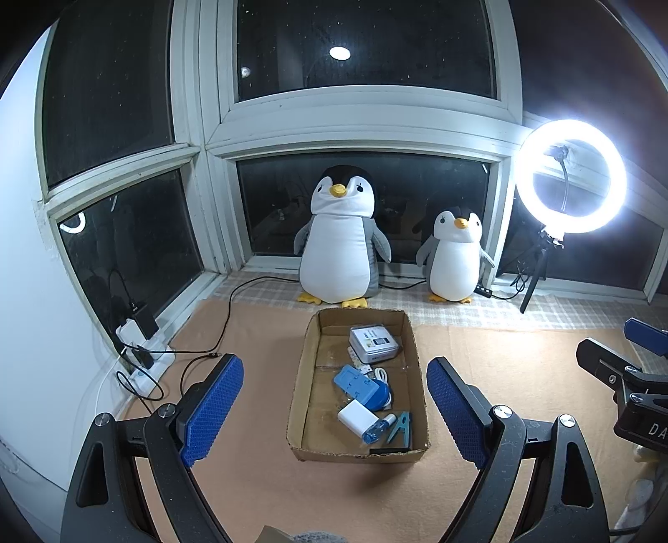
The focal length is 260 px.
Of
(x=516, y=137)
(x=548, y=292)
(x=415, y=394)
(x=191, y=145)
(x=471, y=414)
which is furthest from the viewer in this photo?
(x=548, y=292)

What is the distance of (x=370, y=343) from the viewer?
0.41 meters

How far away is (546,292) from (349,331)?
0.59 m

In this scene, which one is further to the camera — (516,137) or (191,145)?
(191,145)

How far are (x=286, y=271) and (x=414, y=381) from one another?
472mm

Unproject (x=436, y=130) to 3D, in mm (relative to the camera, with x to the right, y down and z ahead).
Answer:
(200, -305, 413)

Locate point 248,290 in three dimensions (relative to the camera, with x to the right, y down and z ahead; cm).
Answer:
(-22.5, 1.4, 64.0)

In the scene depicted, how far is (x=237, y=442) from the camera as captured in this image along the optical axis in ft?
1.00

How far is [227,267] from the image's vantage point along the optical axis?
70.6 cm

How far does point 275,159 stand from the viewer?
579 mm

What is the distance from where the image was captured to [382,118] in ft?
1.40

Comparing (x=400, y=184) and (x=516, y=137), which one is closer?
(x=516, y=137)

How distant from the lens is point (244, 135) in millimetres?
493

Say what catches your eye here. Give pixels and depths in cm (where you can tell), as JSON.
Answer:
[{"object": "orange blanket", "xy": [480, 368], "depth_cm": 39.2}, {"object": "penguins", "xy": [340, 238], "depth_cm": 51.0}, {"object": "black cable", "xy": [229, 305]}, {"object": "cardboard box", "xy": [301, 401], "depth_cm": 33.6}]

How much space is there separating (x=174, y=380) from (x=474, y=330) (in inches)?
23.73

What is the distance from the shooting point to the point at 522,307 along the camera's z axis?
1.634 feet

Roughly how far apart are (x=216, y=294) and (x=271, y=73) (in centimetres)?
57.2

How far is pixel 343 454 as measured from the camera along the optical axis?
0.24 m
